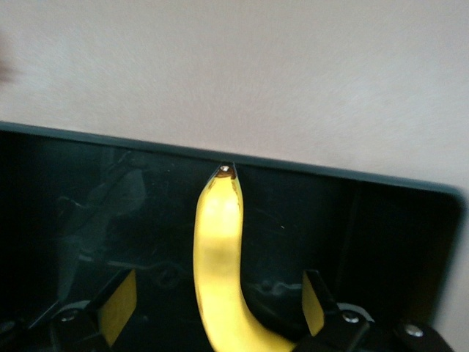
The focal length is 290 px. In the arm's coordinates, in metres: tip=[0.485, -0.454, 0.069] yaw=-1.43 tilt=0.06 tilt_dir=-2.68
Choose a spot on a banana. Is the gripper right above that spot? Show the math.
Banana: pixel (220, 272)
Spot straight below the gripper: (221, 260)
Error right in the picture ≈ 0.000 m
Error up in the picture ≈ -0.009 m
Picture right, in the arm's axes = (cos(yaw), sin(yaw)) = (cos(-1.43), sin(-1.43)) = (0.140, -0.990)
Picture up, in the arm's axes = (-sin(yaw), cos(yaw)) = (0.990, 0.140)
Move = error right × picture right + error up × picture up = 0.000 × (0.140, -0.990) + (-0.009) × (0.990, 0.140) = (-0.009, -0.001) m
Goal = tip + move = (0.485, -0.454) + (-0.009, -0.001) = (0.476, -0.455) m
Distance to move = √((-0.009)² + (-0.001)²) = 0.009 m
Lined up (within 0.02 m)? 0.009 < 0.02, so yes
